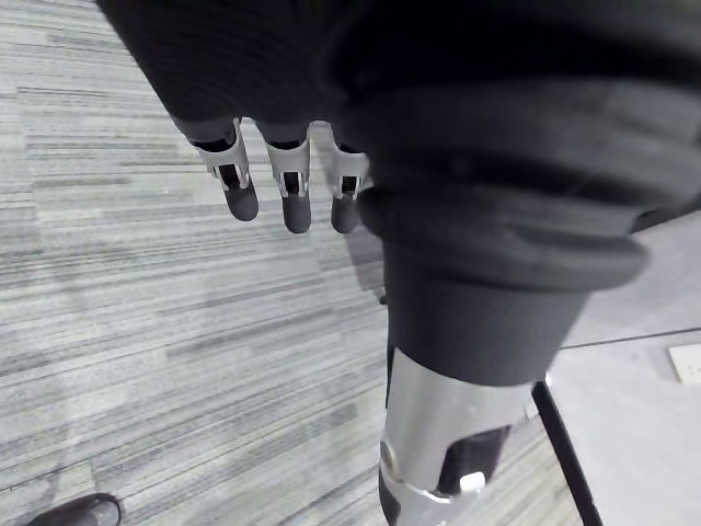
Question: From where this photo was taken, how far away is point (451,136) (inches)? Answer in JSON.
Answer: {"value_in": 1.9}

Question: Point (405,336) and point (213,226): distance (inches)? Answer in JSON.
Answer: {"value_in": 25.6}

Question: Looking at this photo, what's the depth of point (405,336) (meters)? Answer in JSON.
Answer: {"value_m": 0.063}

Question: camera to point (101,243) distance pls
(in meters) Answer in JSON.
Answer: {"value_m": 0.532}

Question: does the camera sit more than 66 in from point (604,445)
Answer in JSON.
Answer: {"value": false}

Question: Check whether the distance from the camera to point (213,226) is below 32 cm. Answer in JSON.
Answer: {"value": false}

